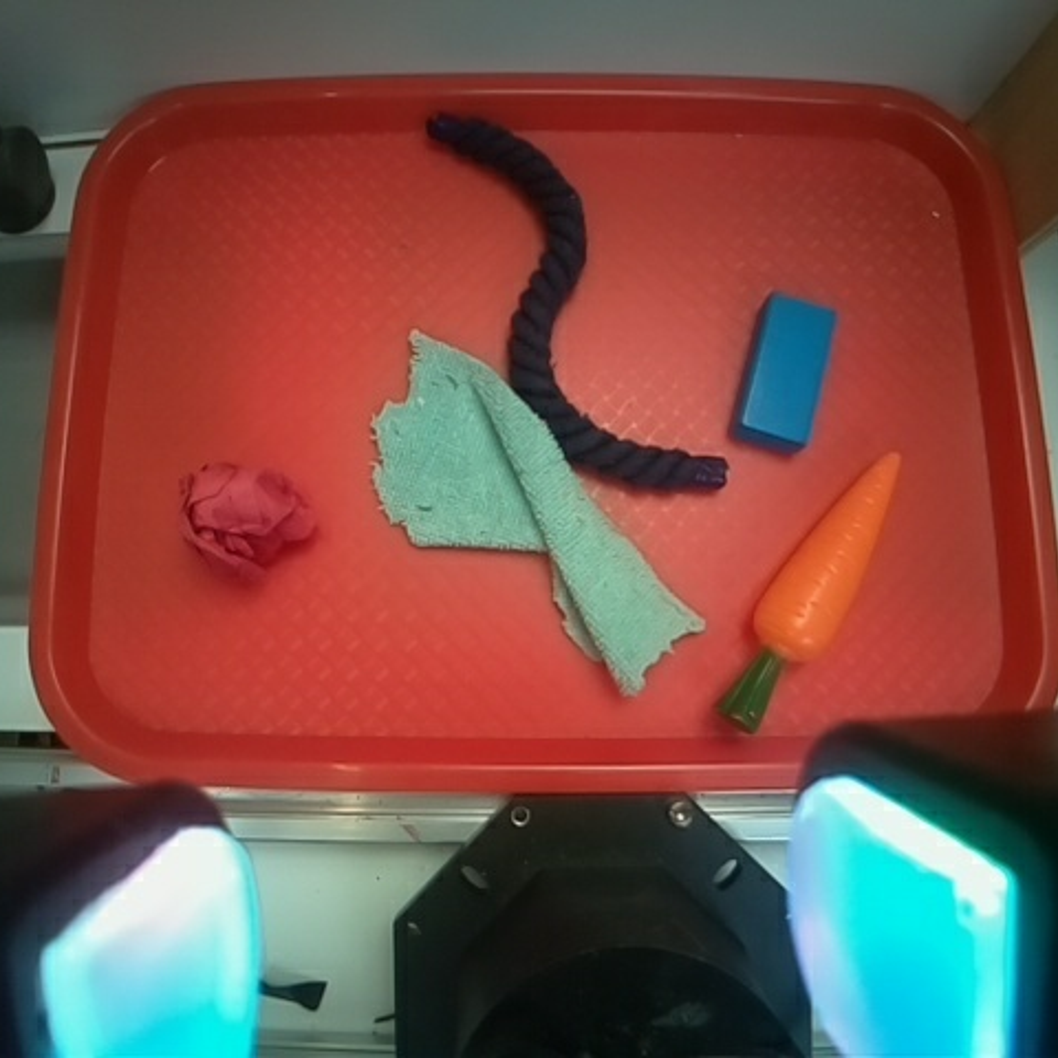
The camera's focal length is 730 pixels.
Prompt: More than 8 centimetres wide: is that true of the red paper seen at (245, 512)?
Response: No.

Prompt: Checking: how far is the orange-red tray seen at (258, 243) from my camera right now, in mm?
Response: Depth: 302 millimetres.

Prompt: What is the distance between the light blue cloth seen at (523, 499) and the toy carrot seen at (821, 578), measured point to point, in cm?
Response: That's roughly 11.8 centimetres.

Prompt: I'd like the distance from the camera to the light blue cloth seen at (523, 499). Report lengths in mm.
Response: Looks like 288 millimetres.

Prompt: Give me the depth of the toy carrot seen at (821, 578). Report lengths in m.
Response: The depth is 0.276 metres.

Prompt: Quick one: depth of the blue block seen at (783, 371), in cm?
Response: It's roughly 29.0 centimetres from the lens.

